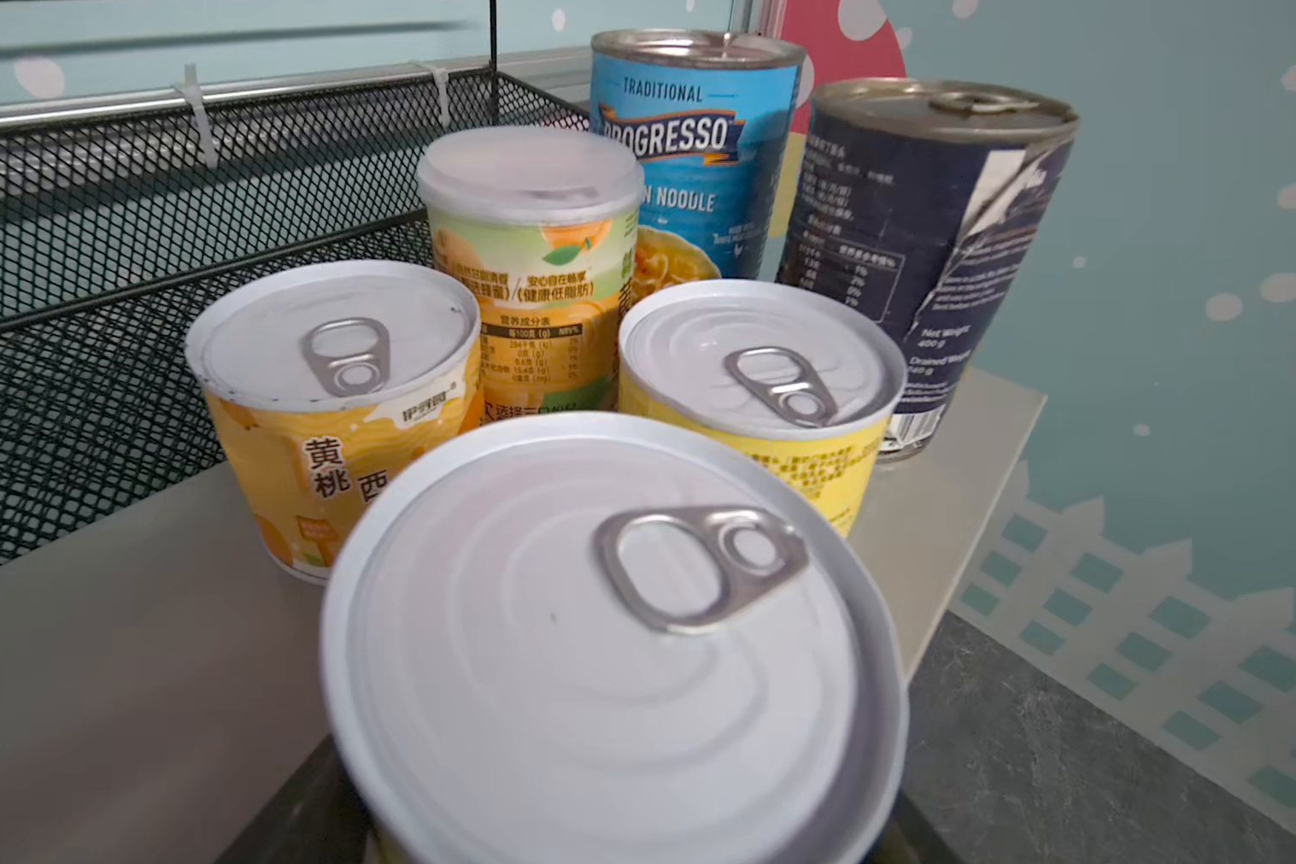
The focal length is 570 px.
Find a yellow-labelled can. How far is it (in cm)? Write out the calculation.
Location: (334, 359)
Endpoints: (227, 457), (479, 351)
Apparent size = √((479 - 227)² + (457 - 351)²) = 273 px
True size ≈ 7.0 cm
Depth = focal length · true size / apparent size = 570 · 7.0 / 273 = 14.6 cm
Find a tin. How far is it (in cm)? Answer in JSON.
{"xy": [932, 163], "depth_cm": 15.7}
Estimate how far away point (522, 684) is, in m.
0.07
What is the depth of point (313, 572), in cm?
16.6
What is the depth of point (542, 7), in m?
0.42
